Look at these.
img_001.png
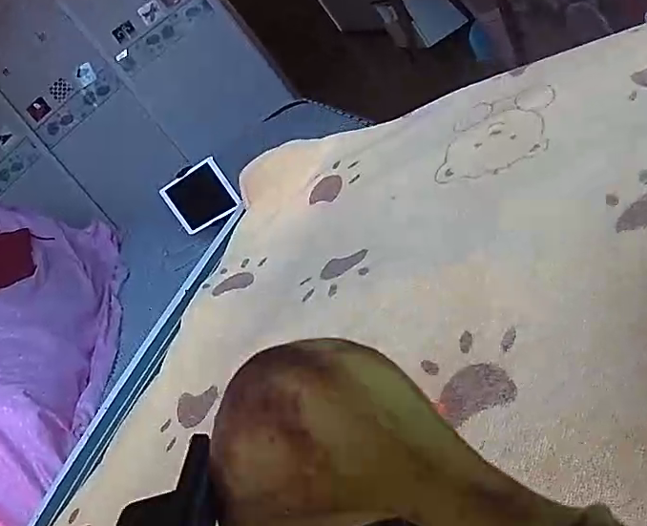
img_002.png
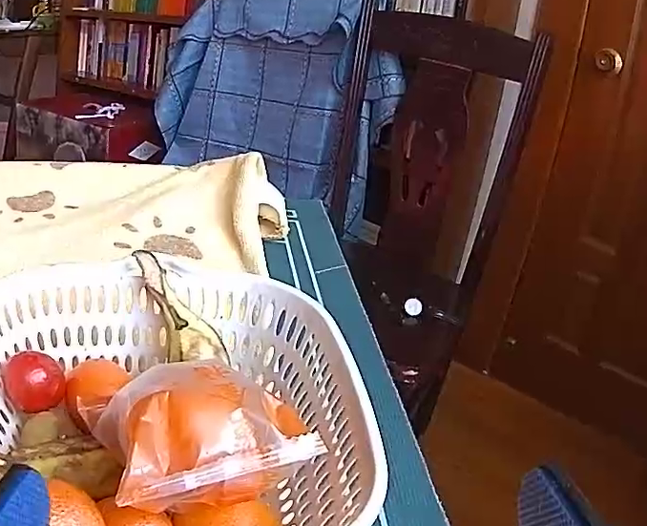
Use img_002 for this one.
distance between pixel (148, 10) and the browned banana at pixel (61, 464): 6.5 feet
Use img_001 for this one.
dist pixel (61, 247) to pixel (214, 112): 6.4 feet
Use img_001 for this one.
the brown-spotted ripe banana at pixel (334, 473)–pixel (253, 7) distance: 19.2 feet
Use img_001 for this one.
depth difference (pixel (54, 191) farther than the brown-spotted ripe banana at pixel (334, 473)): 12.0 feet
